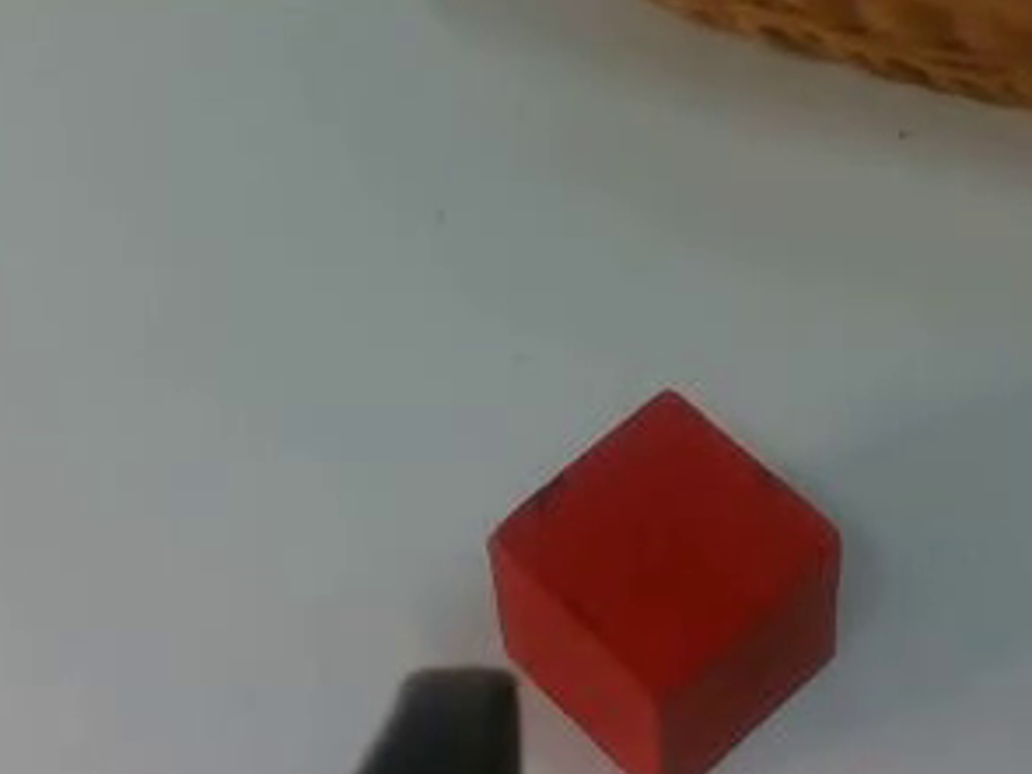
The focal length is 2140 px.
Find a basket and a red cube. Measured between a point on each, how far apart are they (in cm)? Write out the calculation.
Basket: at (1019, 29), depth ≈ 49.9 cm
Red cube: at (666, 590), depth ≈ 39.7 cm
Offset across the image ≈ 14.2 cm
Depth offset = 49.9 − 39.7 = 10.2 cm
Total distance = √(offset across the image² + depth offset²) = √(14.2² + 10.2²) = 17.5 cm
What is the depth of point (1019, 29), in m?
0.499
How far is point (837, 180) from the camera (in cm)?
52.6
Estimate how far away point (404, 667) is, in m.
0.446
